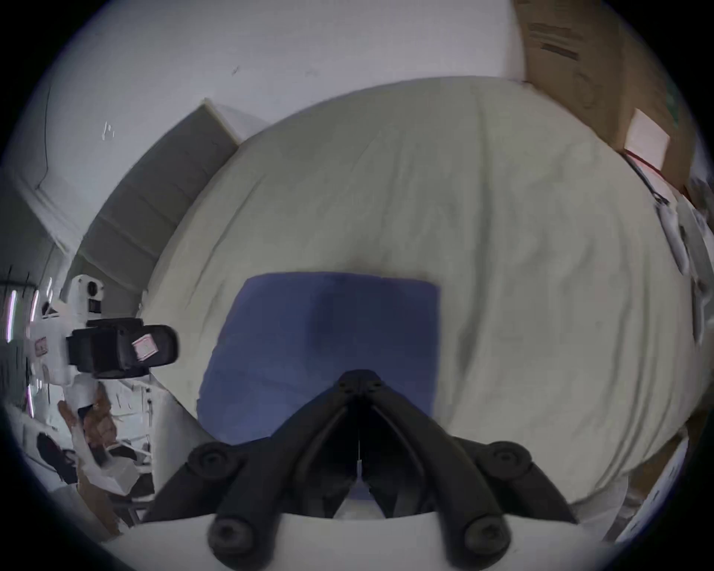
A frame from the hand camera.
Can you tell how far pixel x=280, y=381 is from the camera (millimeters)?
In camera coordinates, pixel x=280, y=381 has a depth of 185 millimeters.
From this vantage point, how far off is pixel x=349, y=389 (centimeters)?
Seen from the camera, pixel x=349, y=389 lies at a depth of 8 centimeters.
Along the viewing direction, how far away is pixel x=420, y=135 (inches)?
Relative to the camera, pixel x=420, y=135 sits at a depth of 12 inches.
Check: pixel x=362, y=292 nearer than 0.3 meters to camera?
Yes
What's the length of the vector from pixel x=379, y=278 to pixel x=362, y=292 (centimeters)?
The segment joining pixel x=379, y=278 and pixel x=362, y=292 has a length of 2 centimeters.
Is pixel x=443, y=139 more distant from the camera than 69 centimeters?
No
